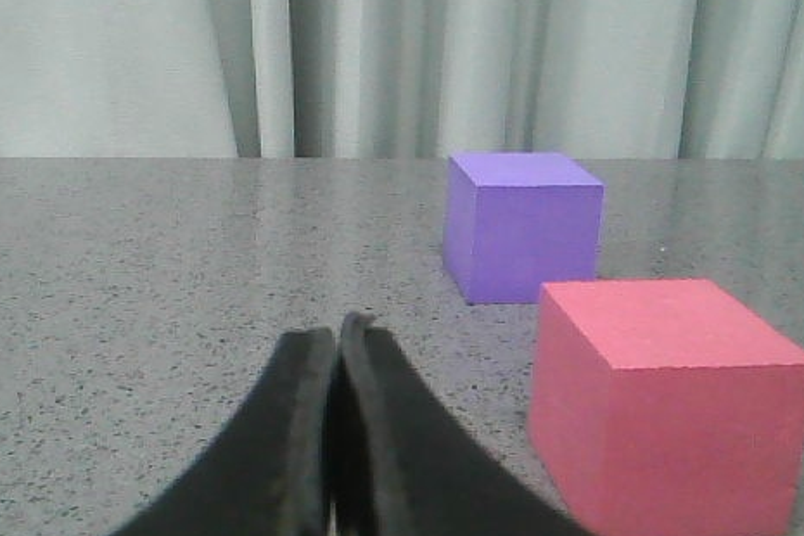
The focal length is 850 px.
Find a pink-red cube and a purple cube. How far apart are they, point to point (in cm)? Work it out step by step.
Pink-red cube: at (668, 421), depth ≈ 23.7 cm
Purple cube: at (523, 225), depth ≈ 39.8 cm
Offset in the image plane ≈ 4.7 cm
Depth offset = 39.8 − 23.7 = 16.1 cm
Straight-line distance = √(offset in the image plane² + depth offset²) = √(4.7² + 16.1²) = 16.8 cm
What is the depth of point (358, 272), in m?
0.443
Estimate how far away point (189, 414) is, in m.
0.313
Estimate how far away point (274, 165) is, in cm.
64.2
